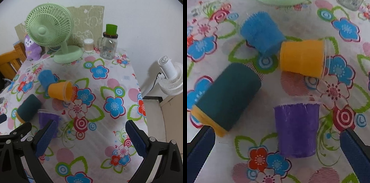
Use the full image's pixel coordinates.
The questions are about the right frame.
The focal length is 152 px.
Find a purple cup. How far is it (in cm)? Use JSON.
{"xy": [296, 130], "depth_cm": 19.3}
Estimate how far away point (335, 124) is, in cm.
25.4
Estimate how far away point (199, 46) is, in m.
0.305
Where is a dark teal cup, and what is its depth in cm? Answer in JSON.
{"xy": [228, 95], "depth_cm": 20.8}
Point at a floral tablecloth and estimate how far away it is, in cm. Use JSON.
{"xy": [361, 64], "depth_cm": 31.5}
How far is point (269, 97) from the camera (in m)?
0.268
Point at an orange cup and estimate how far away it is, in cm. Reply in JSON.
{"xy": [302, 58], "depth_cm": 24.2}
